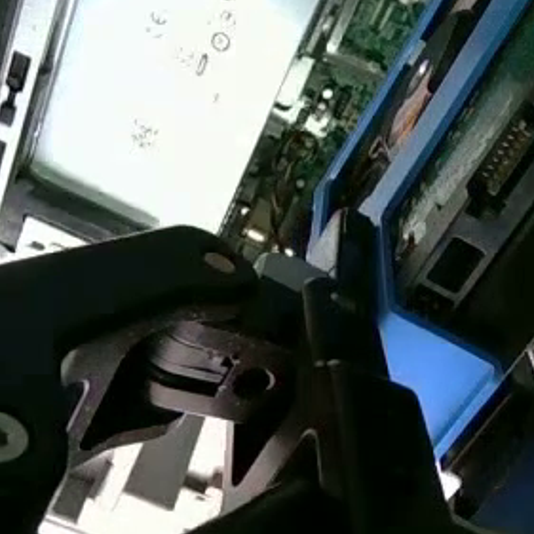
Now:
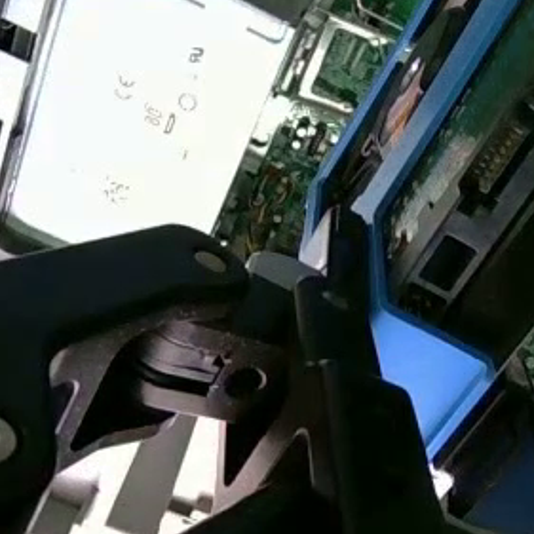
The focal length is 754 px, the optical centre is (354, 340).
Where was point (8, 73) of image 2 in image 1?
[38, 6]
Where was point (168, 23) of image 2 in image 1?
out of view
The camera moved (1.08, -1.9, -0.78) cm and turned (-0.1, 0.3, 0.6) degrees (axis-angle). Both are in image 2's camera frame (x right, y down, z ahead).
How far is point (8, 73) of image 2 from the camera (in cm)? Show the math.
Match in image 1: (38, 6)
Lens distortion: small
Without the rotation = (38, 6) rotated by (0.1, -0.3, -0.6) degrees = (30, 7)
Parallax in y = 7 - 73 = -66 px
Pixels from centre = 7 - 340 = -333 px
Depth = (focal length × move down - pixels from centre × move ahead) / parallax = (754 × (-1.9) - (-333) × (-0.78)) / (-66) = (-1432.6 - 259.74) / (-66) = -1692.34 / (-66) = 25.6 cm
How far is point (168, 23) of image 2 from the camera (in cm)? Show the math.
Match in image 1: out of view, so can't triangulate
Estimated depth ≈ 26.0 cm
